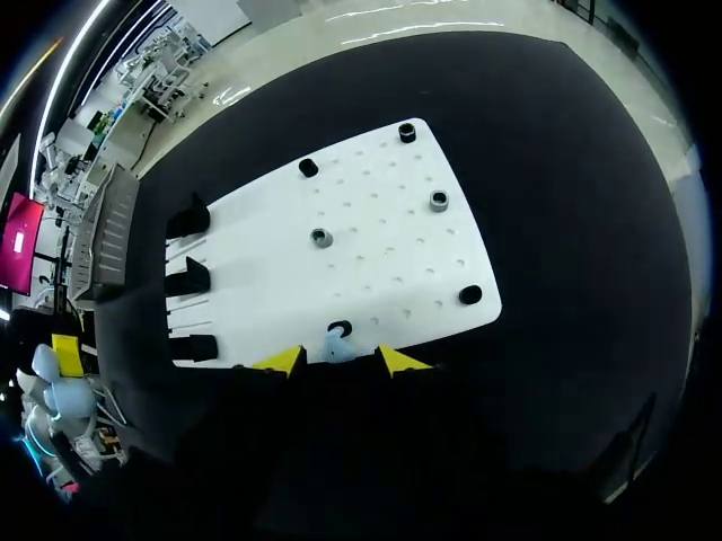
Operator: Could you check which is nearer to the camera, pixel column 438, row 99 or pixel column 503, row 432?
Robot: pixel column 503, row 432
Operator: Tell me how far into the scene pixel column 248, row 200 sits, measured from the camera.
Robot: 7.7 inches
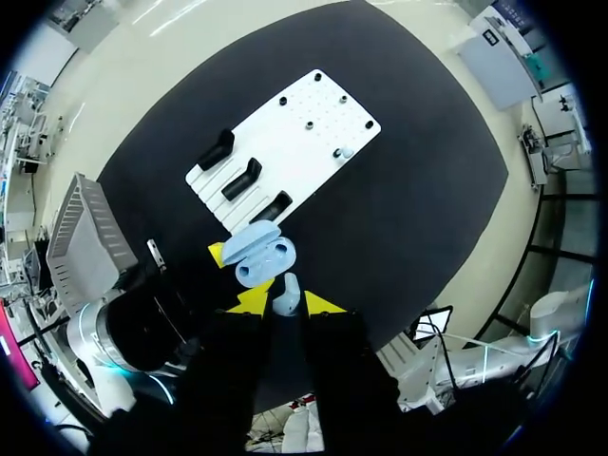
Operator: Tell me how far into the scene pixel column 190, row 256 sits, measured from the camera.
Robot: 11.6 inches
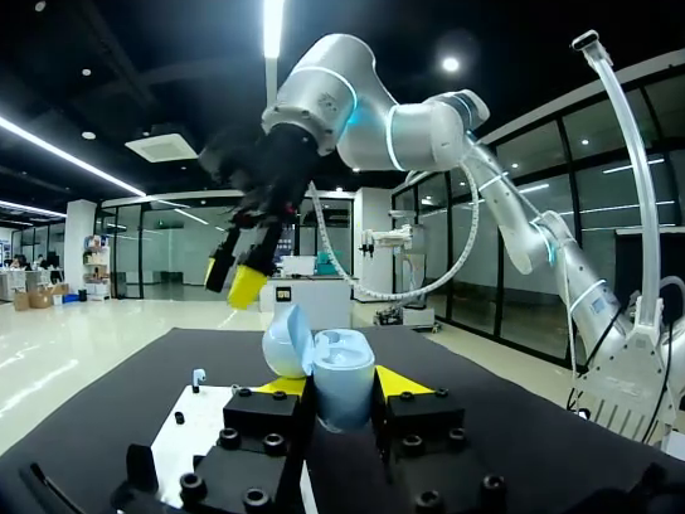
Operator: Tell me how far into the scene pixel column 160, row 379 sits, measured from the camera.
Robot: 12.5 inches
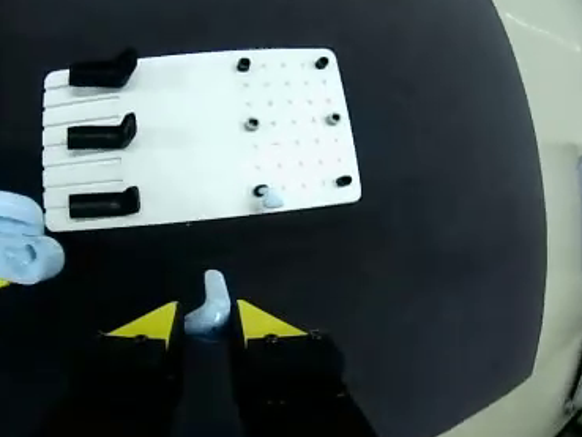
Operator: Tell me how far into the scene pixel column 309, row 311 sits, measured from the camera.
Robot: 12.2 inches
